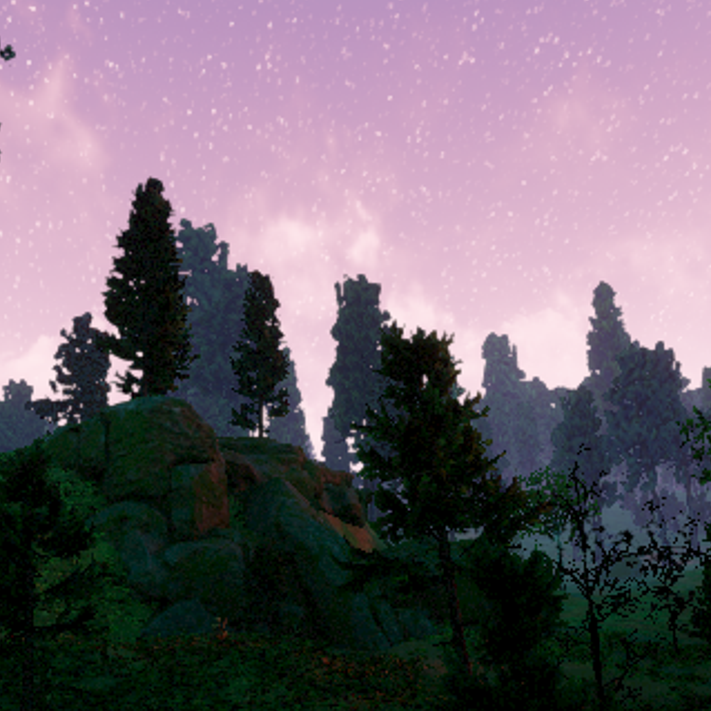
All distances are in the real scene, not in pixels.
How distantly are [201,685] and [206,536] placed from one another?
40.1 feet

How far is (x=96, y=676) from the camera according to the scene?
19450mm

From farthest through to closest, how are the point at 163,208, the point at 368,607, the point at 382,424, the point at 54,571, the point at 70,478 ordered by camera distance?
the point at 163,208 → the point at 70,478 → the point at 368,607 → the point at 54,571 → the point at 382,424

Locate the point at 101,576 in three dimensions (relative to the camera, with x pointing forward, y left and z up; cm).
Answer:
(1788, 596, -540)

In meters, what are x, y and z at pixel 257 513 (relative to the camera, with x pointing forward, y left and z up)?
(35.12, 4.53, -7.83)

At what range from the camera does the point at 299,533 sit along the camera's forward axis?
109 feet

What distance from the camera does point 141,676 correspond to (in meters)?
19.9

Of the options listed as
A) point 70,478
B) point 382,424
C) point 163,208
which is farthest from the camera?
point 163,208

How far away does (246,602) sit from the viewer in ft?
88.9

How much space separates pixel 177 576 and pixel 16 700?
37.4 feet

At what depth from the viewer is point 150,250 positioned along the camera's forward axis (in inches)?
1805

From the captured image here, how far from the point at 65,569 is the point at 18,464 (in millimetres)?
13527

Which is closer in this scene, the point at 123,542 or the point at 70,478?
the point at 123,542

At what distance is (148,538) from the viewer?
30544 mm

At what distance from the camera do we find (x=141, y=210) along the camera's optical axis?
46260 millimetres

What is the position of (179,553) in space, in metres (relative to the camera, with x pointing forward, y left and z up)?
(29.51, 6.87, -8.13)

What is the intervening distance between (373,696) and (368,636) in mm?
10517

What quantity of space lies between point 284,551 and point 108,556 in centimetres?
726

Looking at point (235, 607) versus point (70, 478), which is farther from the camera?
point (70, 478)

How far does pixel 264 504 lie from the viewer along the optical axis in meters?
35.3

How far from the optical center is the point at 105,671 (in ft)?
66.2

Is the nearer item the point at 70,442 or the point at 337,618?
the point at 337,618

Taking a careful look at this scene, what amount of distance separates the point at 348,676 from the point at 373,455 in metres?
6.91
